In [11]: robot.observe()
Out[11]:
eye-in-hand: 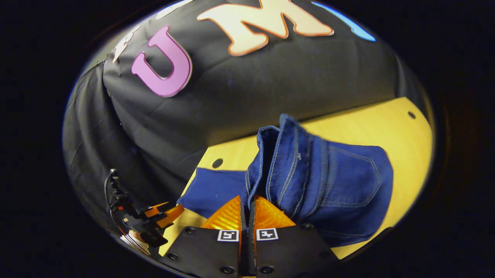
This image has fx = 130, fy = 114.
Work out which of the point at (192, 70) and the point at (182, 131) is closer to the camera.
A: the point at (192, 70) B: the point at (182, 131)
A
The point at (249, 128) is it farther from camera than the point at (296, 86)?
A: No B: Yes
B
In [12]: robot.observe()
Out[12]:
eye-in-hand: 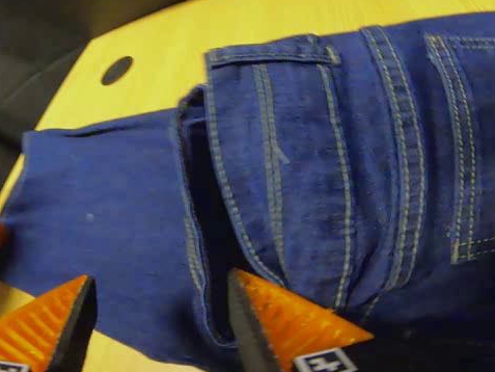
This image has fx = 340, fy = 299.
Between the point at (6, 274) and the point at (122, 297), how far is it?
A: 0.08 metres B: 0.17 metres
B
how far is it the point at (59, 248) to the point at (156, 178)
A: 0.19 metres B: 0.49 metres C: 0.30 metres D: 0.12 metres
D
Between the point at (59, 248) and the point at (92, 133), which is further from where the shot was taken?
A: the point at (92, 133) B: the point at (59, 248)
A
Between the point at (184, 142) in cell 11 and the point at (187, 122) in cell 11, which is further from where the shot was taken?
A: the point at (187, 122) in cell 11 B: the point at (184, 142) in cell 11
B
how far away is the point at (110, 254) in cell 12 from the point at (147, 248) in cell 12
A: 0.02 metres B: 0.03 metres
B
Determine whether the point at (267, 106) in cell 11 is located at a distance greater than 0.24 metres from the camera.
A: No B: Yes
B
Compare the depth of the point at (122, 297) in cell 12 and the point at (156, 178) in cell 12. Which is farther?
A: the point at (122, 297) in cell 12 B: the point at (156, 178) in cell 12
B
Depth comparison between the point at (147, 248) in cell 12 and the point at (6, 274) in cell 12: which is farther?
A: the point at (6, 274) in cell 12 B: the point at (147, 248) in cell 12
A
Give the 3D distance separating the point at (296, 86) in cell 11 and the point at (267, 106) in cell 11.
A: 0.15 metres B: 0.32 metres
A
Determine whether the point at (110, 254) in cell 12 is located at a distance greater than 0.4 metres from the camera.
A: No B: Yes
A
